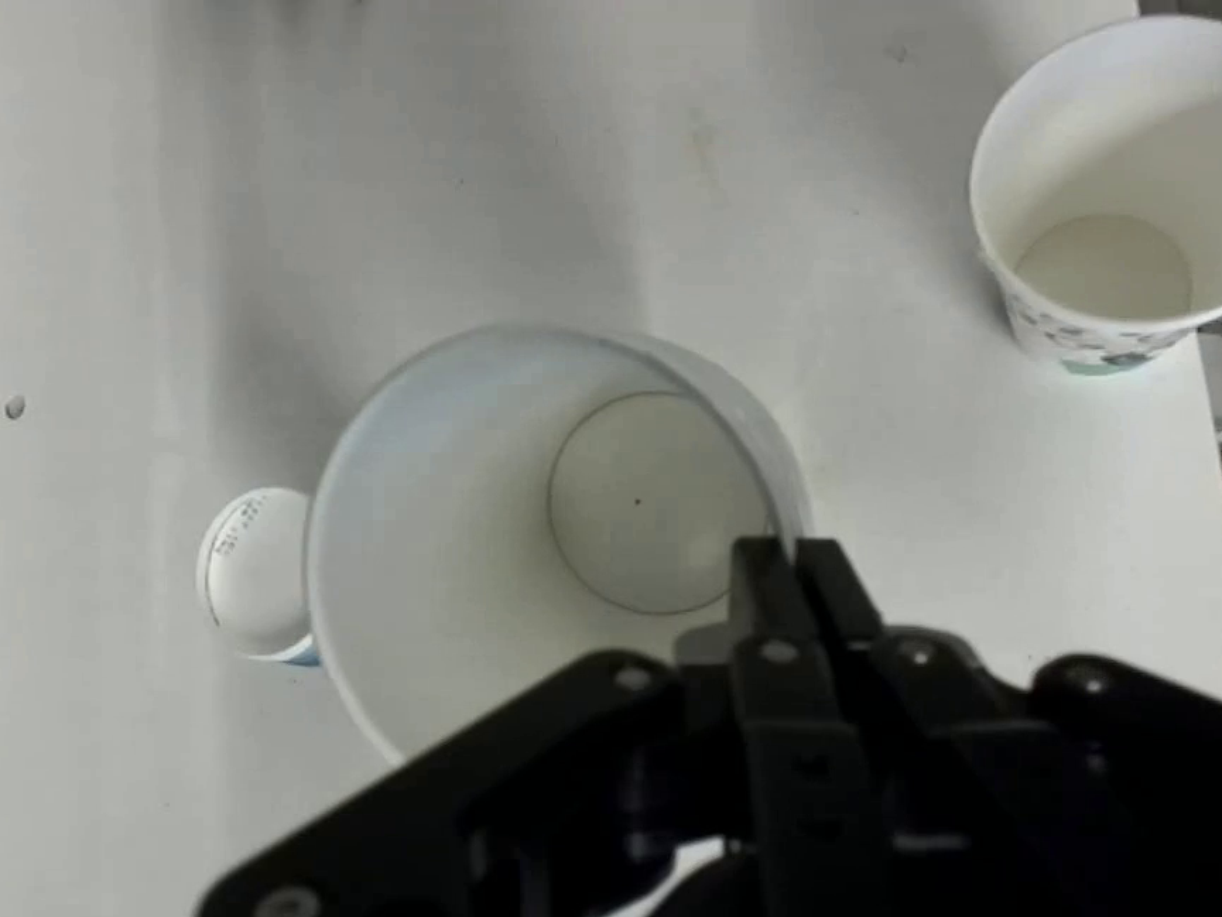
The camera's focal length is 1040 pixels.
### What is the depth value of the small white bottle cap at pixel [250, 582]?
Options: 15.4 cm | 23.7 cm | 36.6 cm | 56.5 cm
36.6 cm

